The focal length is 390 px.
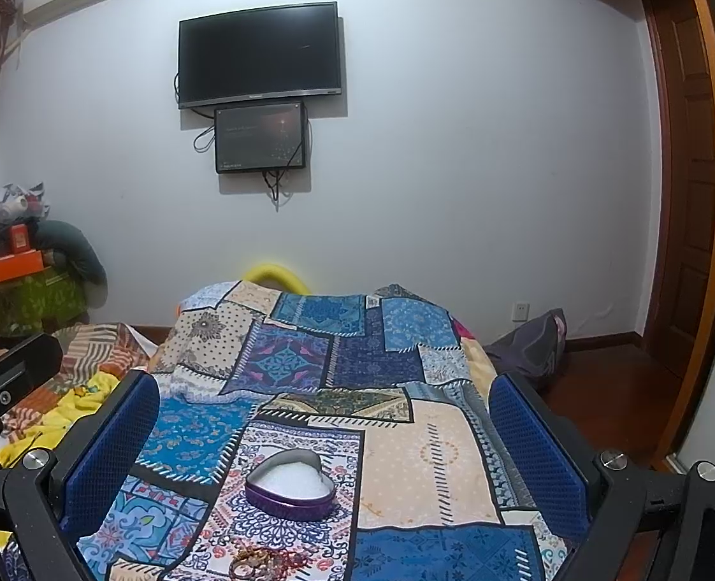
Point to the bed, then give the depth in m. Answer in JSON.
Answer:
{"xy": [429, 450], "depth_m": 0.520}

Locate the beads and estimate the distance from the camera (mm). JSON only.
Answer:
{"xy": [266, 562], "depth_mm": 314}

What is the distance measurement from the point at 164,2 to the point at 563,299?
2531 millimetres

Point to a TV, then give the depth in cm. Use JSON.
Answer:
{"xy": [260, 55], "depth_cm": 141.9}

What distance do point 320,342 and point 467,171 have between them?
113.8 cm

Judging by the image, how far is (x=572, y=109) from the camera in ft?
5.182

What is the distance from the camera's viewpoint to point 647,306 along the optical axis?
1839 millimetres

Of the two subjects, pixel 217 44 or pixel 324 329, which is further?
pixel 217 44

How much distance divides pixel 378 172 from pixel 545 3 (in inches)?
50.48

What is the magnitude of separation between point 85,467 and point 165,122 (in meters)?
1.902

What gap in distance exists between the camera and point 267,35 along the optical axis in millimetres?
1394

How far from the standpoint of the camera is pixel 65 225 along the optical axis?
148.4cm

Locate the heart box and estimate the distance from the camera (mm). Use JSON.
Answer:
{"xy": [290, 483], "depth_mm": 417}

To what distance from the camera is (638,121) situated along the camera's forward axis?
158.8 cm

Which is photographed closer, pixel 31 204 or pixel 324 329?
pixel 324 329

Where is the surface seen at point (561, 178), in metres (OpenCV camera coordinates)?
(1.005, -0.525, 1.681)

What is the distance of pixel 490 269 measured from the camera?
1.812 metres

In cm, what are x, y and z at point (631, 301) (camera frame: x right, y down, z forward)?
(160.2, 9.2, 189.2)

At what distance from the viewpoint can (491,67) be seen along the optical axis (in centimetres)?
152.4

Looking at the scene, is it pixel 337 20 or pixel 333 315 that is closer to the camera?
pixel 333 315

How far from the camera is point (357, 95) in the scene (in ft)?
5.117
